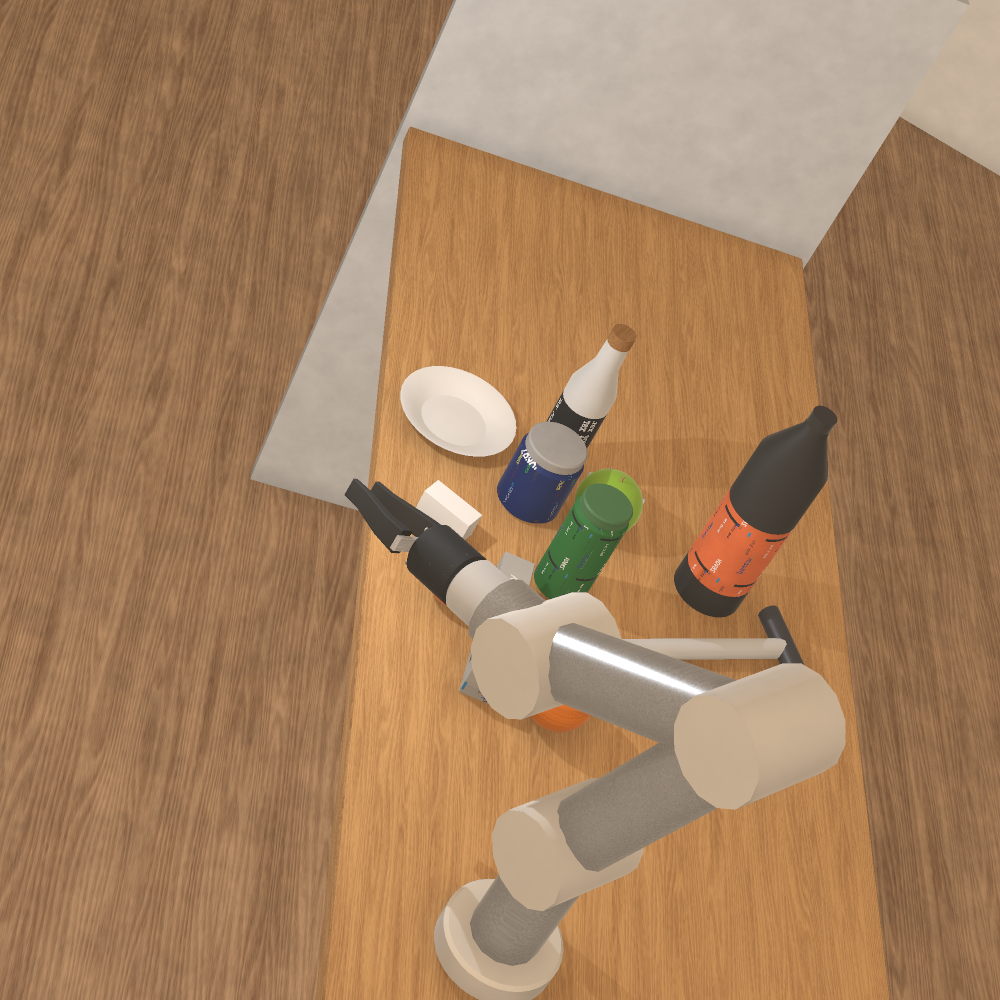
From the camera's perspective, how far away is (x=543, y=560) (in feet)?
8.065

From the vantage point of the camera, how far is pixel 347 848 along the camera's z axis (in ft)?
6.972

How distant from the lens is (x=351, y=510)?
11.645ft

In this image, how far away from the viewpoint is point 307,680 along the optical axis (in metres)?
3.266

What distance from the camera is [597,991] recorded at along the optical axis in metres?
2.121

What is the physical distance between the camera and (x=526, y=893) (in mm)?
1955

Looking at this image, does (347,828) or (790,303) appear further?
(790,303)

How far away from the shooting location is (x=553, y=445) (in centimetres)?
249.5

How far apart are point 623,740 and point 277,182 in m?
2.001

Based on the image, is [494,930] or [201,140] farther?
[201,140]

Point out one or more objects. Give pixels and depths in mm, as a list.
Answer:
- jar (584, 541): 2394 mm
- plate (458, 411): 2628 mm

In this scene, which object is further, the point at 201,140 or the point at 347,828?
the point at 201,140

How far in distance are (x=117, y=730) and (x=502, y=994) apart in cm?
117.3

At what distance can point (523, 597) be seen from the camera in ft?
6.480

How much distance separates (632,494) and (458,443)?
22.4 centimetres

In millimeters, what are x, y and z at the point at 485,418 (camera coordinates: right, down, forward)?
(-18, -101, 2636)

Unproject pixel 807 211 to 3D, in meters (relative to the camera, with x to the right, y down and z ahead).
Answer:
(0.449, -0.421, 3.094)

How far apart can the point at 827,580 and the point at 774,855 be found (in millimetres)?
466
